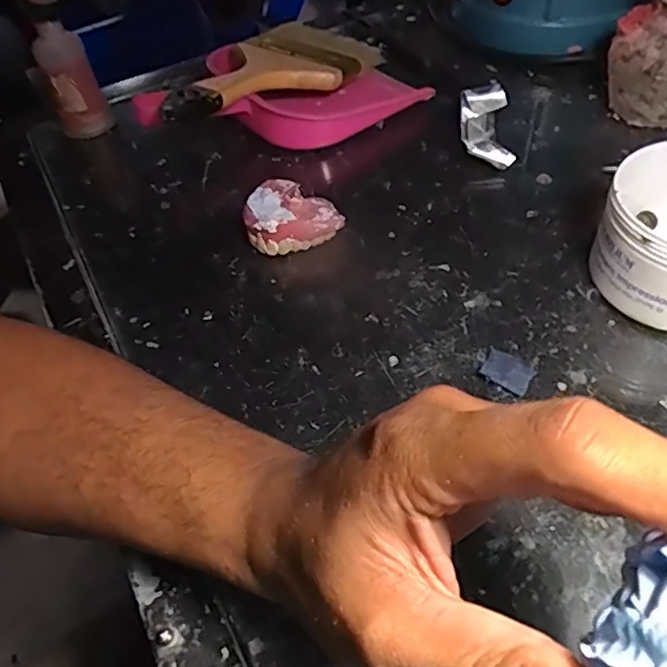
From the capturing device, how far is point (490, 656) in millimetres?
135

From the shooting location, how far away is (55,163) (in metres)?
0.497

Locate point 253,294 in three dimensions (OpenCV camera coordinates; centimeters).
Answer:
(-4.9, -2.4, 37.0)

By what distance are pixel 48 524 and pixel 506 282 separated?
26.8 cm

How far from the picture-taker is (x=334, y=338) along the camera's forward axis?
0.346 m

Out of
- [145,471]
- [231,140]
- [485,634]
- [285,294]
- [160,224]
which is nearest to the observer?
[485,634]

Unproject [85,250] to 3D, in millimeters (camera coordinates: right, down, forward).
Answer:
(-171, -57, 420)

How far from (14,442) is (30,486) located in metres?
0.019

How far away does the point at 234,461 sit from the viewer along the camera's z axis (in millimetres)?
221

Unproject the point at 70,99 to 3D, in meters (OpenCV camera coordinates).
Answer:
(-0.209, -0.186, 0.485)

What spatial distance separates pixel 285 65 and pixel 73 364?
0.310m

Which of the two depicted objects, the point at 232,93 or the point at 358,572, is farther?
the point at 232,93

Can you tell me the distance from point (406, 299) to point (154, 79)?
0.374 metres

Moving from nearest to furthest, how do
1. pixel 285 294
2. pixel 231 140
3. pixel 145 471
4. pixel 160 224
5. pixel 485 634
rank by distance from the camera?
pixel 485 634, pixel 145 471, pixel 285 294, pixel 160 224, pixel 231 140

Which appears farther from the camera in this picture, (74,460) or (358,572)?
(74,460)

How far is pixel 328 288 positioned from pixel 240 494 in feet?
0.613

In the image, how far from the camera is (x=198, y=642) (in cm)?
25.3

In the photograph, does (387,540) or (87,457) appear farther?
(87,457)

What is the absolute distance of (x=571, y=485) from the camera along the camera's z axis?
118 millimetres

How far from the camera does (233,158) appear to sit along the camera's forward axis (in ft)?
1.549

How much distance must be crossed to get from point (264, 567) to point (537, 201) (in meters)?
0.311

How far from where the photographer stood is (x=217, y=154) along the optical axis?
46.9 cm

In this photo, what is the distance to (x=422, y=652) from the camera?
14.3cm
